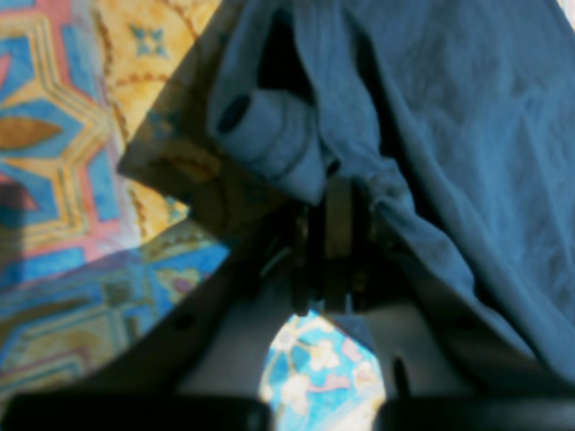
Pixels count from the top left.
Prompt: The t-shirt at 481,150 is less than 70 mm from camera, true? (yes/no)
Response: No.

Prompt: Estimate the camera's range to point 224,295. Tell me briefly.
Response: The distance between the lens and point 224,295 is 72 mm.

Prompt: camera to point 453,328 distance pls
Tell me briefly.
Response: The depth of point 453,328 is 59 mm.

